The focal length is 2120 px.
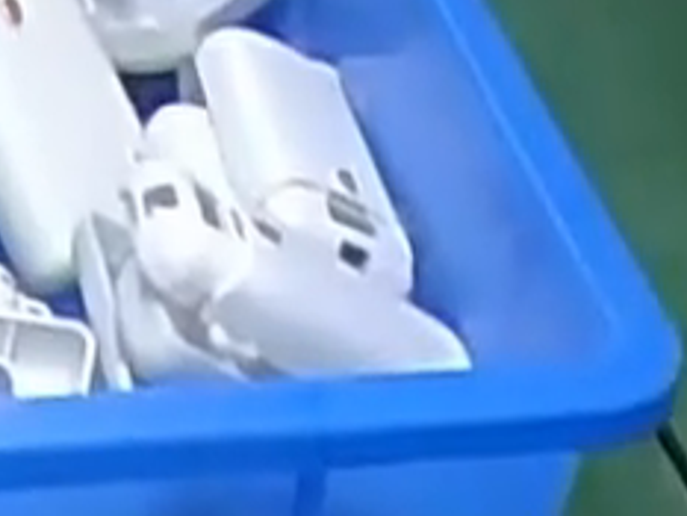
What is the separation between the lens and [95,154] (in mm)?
527

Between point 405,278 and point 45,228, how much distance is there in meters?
0.100

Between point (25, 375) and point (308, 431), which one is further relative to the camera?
point (25, 375)

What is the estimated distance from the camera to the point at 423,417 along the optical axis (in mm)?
376

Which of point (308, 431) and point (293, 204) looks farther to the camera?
point (293, 204)

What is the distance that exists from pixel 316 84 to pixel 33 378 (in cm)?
14.1

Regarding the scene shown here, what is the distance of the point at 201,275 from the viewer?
0.413 meters

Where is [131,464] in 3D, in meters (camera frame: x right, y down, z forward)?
(-0.037, 0.036, 0.368)

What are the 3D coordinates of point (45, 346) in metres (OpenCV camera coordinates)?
(-0.063, 0.019, 0.448)

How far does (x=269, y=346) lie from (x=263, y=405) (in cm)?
5.0

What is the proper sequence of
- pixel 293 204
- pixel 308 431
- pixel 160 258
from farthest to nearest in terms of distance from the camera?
1. pixel 293 204
2. pixel 160 258
3. pixel 308 431

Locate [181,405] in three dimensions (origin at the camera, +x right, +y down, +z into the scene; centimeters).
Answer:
(-2.8, 2.5, 36.7)

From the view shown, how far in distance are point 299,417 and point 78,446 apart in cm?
3.9

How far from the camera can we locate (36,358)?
0.446 metres

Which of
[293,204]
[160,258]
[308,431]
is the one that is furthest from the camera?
[293,204]

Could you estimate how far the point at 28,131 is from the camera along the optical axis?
52.8cm

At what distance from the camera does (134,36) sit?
1.781 ft

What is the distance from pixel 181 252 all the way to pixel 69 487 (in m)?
0.064

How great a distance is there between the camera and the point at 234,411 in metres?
0.367

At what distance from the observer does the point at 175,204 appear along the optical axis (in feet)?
1.378

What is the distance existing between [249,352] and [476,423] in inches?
2.20

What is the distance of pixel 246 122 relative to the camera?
1.671ft
